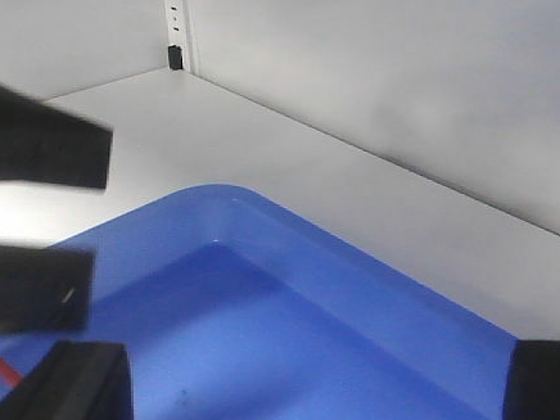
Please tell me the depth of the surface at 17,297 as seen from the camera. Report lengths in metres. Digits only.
0.158
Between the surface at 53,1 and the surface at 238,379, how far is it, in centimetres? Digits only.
39.4
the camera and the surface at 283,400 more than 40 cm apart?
no
